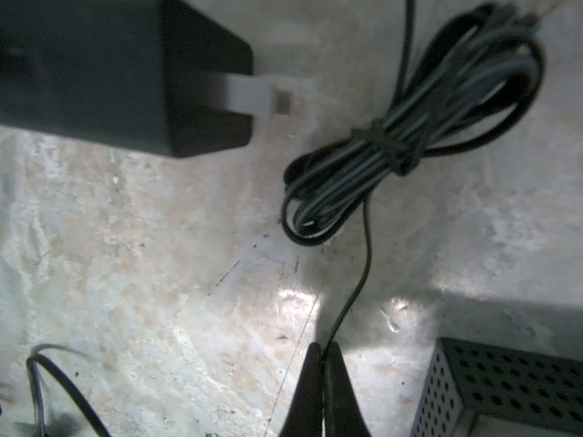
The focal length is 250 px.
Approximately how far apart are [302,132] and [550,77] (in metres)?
0.064

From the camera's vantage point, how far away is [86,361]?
14.5cm

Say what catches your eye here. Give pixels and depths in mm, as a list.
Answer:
- perforated black metal switch box (530, 386): 64 mm

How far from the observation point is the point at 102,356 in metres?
0.139

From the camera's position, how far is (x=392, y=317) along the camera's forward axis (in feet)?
0.282

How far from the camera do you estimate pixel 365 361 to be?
0.313 ft

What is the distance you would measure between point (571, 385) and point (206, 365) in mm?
136

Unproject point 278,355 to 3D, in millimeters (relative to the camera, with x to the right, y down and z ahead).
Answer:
(-5, 55, 107)

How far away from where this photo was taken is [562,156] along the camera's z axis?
56 millimetres

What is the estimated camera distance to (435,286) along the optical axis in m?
0.077

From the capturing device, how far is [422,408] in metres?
0.090

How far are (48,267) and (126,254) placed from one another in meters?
0.045

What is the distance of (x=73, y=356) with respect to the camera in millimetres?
146

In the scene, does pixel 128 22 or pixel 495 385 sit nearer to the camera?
pixel 128 22

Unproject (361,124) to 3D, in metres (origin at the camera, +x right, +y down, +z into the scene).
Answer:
(0.020, -0.025, 0.069)

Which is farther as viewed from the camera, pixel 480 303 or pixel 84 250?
pixel 84 250

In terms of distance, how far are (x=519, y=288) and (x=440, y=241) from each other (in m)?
0.029

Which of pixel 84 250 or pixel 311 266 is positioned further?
pixel 84 250
